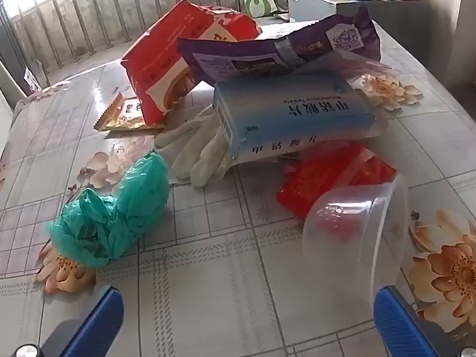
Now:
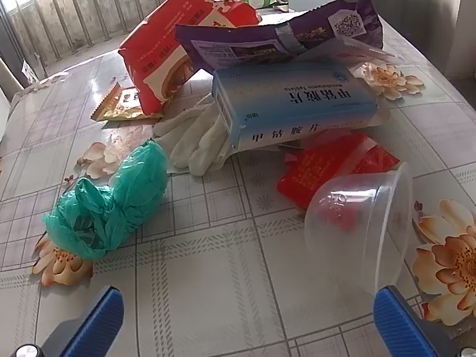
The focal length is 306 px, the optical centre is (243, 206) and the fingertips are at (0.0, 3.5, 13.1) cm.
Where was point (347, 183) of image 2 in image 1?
[344, 194]
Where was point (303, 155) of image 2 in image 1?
[302, 166]
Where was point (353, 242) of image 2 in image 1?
[350, 251]
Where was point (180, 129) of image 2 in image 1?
[181, 140]
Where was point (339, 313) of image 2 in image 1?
[337, 320]
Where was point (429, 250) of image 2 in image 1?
[425, 258]
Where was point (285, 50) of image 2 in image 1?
[285, 63]
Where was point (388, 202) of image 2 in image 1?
[382, 214]
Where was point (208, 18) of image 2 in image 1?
[209, 31]
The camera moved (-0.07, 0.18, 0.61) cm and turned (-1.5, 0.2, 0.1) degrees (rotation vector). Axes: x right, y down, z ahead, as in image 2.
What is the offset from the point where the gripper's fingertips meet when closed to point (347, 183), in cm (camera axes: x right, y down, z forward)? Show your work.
In image 1: (344, 194)
Lens distortion: small
Corrected for the turn = (344, 194) rotated by (1.5, -0.2, -0.1) degrees = (343, 186)
Disparity in x = 343 - 347 = -4 px, too small to triangulate
Depth by eye ≈ 16.8 cm
Right of the camera ≈ 6.0 cm
Down from the camera ≈ -1.3 cm
From the fingertips = (right, down, depth) - fingertips = (6.0, -1.3, 16.8) - (0.0, 3.5, 13.1) = (6.0, -4.8, 3.7) cm
If I closed now, would that point be between the fingertips? no
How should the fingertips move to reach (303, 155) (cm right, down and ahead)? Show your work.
In image 1: (302, 166)
Lens distortion: small
Corrected for the turn = (302, 166) rotated by (1.5, -0.2, -0.1) degrees = (301, 158)
Disparity in y = 158 - 155 = 3 px, too small to triangulate
Depth by eye ≈ 23.7 cm
Right of the camera = (x - centre x) × depth / focal length = (303 - 243) × 23.7 / 306 = 4.6 cm
Down from the camera = (y - centre y) × depth / focal length = (155 - 206) × 23.7 / 306 = -4.0 cm
From the fingertips = (right, down, depth) - fingertips = (4.6, -4.0, 23.7) - (0.0, 3.5, 13.1) = (4.6, -7.5, 10.6) cm
If I closed now, would that point be between the fingertips? no
